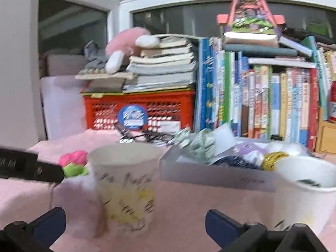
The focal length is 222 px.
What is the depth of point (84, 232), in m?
0.23
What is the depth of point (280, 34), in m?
0.48
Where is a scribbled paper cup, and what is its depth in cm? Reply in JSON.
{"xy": [125, 187], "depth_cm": 20.4}
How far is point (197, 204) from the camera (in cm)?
28.5
